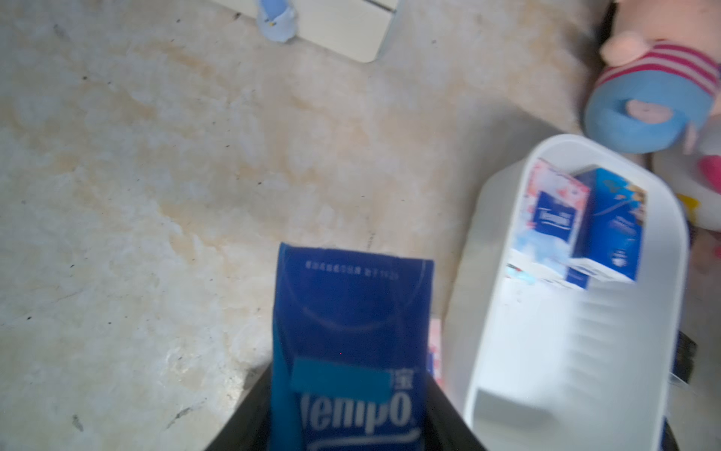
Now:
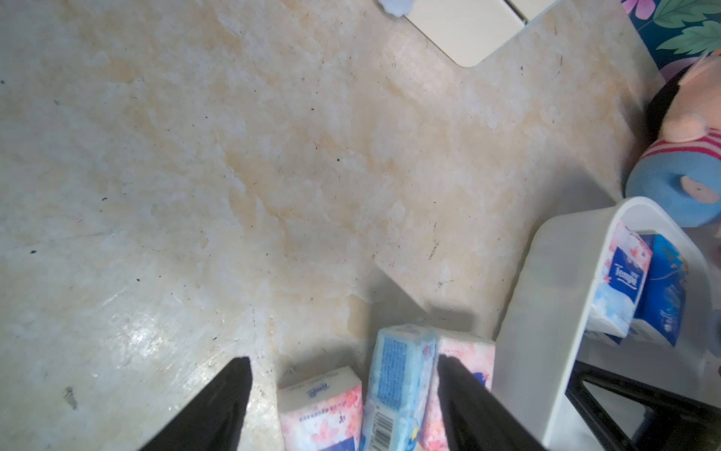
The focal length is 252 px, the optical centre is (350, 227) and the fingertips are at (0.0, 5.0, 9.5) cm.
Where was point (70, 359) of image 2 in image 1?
[71, 393]
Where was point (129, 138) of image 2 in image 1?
[82, 214]
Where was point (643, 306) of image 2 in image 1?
[587, 244]
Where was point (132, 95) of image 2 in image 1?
[77, 179]
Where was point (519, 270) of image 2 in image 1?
[465, 237]
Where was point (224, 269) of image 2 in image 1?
[177, 300]
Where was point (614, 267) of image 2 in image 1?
[539, 211]
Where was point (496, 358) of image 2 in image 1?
[443, 331]
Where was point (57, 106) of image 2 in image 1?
[24, 205]
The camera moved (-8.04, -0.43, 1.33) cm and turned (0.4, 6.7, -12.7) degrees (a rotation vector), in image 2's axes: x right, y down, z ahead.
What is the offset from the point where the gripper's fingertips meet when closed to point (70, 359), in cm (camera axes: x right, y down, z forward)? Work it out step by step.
In image 1: (71, 393)
Lens distortion: small
Corrected for the turn = (71, 393) rotated by (-0.4, -6.7, 12.7) degrees = (-44, 343)
Shift in x = -44 - 70 = -114 px
Pixels from centre = -44 - 350 = -394 px
Depth = (focal length · move right - pixels from centre · move ahead) / shift = (252 · (-8.04) - (-394) · 1.33) / (-114) = (-2026.08 - (-524.02)) / (-114) = -1502.06 / (-114) = 13.2 cm
Right of the camera ≈ -14.7 cm
Down from the camera ≈ 6.5 cm
From the fingertips = (right, down, depth) - fingertips = (-14.7, 6.5, 13.2) - (0.0, 5.0, 9.5) = (-14.7, 1.5, 3.7) cm
Would closing now pinch that exact spot? no
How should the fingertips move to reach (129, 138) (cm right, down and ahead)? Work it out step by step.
In image 1: (82, 214)
Lens distortion: small
Corrected for the turn = (82, 214) rotated by (-0.4, -6.7, 12.7) degrees = (22, 143)
Shift in x = 22 - 129 = -107 px
Pixels from centre = 22 - 350 = -328 px
Depth = (focal length · move right - pixels from centre · move ahead) / shift = (252 · (-8.04) - (-328) · 1.33) / (-107) = (-2026.08 - (-436.24)) / (-107) = -1589.84 / (-107) = 14.9 cm
Right of the camera ≈ -13.0 cm
Down from the camera ≈ -4.9 cm
From the fingertips = (right, down, depth) - fingertips = (-13.0, -4.9, 14.9) - (0.0, 5.0, 9.5) = (-13.0, -9.9, 5.4) cm
Would closing now pinch that exact spot? no
